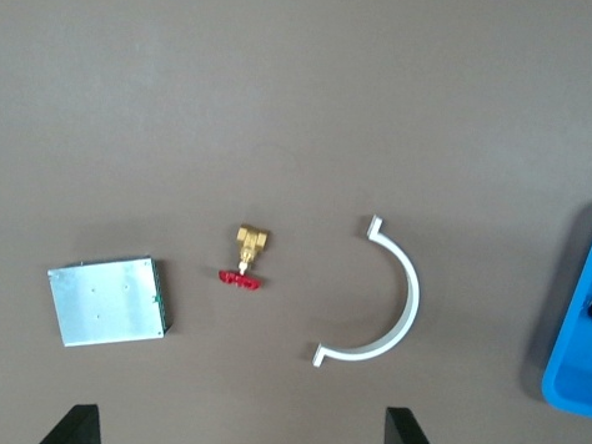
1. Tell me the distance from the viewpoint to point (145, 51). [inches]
Roughly 22.4in.
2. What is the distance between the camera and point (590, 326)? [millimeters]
I'd say 607mm.
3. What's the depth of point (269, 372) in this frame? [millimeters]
Maybe 619mm.
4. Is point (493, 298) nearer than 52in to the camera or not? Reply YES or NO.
YES
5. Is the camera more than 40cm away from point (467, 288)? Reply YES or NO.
YES
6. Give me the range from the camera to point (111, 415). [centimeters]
The camera is 62.7cm from point (111, 415).
